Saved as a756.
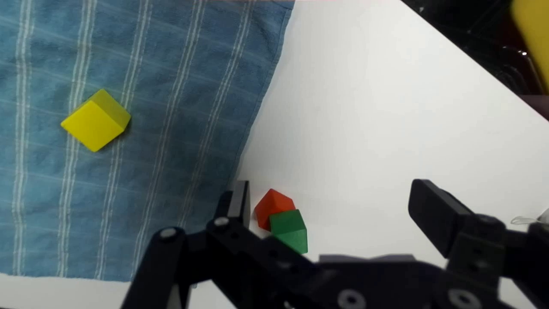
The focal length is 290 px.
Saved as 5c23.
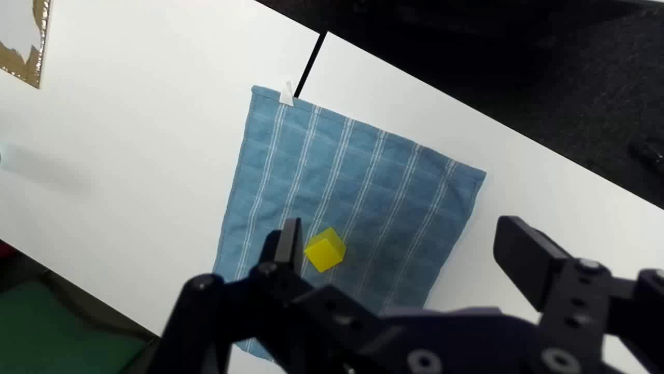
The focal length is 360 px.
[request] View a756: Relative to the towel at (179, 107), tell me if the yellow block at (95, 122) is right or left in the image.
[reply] left
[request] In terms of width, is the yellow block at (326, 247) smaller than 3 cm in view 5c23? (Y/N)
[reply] N
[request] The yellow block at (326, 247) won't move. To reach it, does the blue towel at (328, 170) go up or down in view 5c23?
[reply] down
